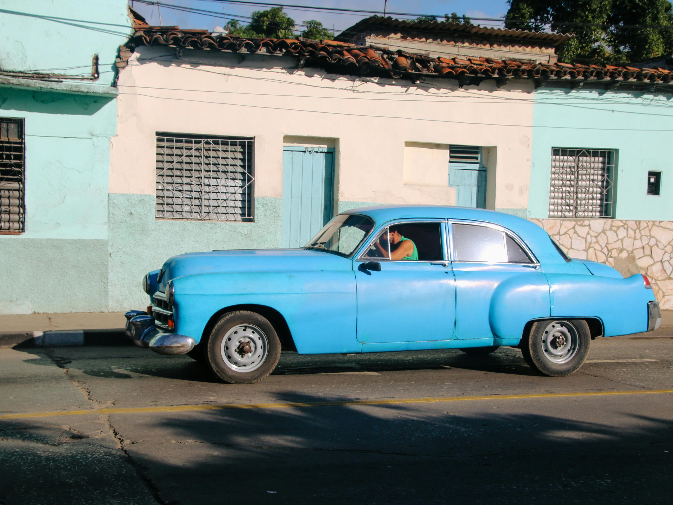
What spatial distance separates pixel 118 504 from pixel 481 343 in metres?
4.21

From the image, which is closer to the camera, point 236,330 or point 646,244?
point 236,330

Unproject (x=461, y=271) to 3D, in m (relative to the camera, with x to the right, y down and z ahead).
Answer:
(1.27, 0.19, 6.81)

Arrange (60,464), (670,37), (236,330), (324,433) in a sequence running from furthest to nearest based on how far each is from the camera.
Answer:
(670,37) > (236,330) > (324,433) > (60,464)

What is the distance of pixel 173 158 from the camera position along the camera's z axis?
11224mm

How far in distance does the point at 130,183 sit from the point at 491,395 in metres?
7.01

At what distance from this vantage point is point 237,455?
444 cm

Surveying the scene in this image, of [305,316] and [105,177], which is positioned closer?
[305,316]

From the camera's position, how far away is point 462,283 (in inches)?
266

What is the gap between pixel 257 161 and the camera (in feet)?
37.7

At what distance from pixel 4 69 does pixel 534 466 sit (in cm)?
943

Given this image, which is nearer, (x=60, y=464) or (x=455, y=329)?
(x=60, y=464)

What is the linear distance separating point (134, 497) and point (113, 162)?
314 inches

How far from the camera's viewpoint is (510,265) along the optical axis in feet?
23.1

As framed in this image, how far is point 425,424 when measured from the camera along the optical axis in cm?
530

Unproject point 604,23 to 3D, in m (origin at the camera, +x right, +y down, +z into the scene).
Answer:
(9.78, -8.34, 24.64)

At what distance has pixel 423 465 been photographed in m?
4.39

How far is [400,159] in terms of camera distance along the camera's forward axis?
12340mm

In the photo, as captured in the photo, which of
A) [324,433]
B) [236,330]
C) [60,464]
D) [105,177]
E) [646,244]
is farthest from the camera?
[646,244]

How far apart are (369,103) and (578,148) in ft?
14.5

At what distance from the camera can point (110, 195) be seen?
35.2 ft

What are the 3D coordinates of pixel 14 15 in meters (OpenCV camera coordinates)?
(-4.88, -3.60, 10.11)

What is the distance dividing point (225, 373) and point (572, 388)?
3.41 m
